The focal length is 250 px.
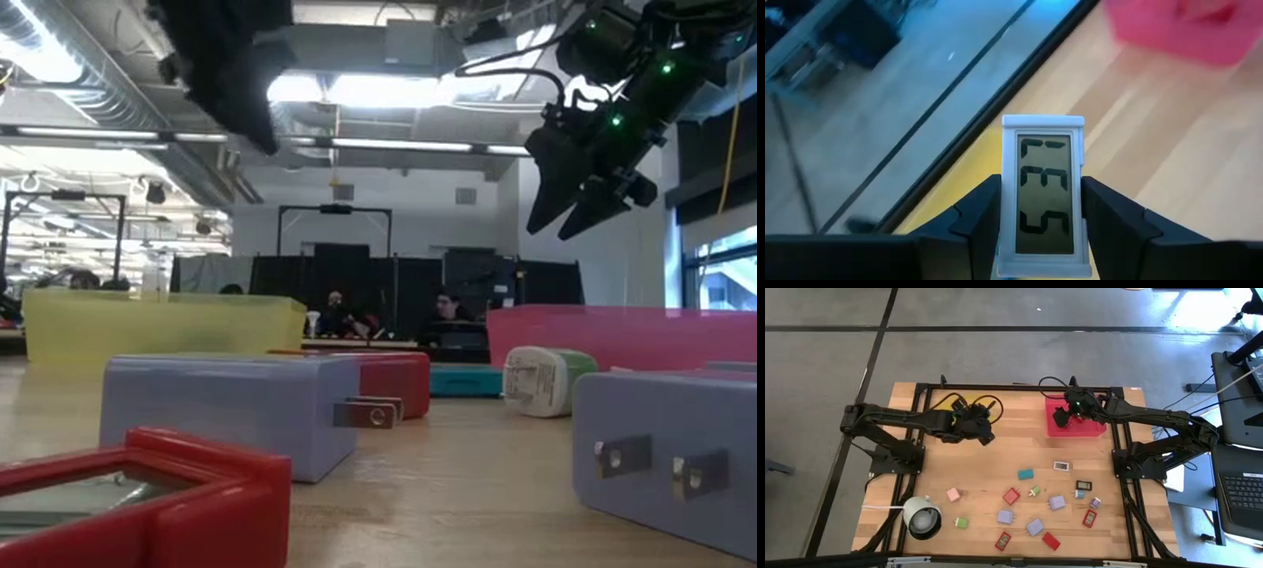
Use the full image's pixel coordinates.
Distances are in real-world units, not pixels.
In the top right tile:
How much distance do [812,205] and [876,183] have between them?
0.64 metres

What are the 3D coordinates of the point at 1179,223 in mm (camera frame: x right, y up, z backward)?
(171, -84, -261)

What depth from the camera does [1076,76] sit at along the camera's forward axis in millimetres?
396

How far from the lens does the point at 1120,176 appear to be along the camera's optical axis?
30.4cm

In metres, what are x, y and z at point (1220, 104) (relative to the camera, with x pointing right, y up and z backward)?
(0.243, 0.045, -0.296)

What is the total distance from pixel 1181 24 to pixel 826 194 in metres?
2.31

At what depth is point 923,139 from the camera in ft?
5.59

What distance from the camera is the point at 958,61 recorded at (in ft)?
6.39

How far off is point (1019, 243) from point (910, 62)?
2414mm

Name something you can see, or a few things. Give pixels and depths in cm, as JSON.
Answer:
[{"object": "small white-framed LCD block", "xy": [1043, 168], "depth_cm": 10.1}, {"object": "yellow tray", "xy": [948, 190], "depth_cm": 33.0}]

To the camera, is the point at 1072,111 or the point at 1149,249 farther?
the point at 1072,111

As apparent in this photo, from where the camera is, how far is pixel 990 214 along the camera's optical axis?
0.08 meters

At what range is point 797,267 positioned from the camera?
0.04 m

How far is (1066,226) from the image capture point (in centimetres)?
9.5

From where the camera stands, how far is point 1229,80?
0.997 feet

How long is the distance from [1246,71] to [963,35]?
2075 millimetres

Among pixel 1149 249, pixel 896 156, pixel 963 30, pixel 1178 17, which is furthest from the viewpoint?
pixel 963 30

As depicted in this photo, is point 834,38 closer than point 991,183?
No
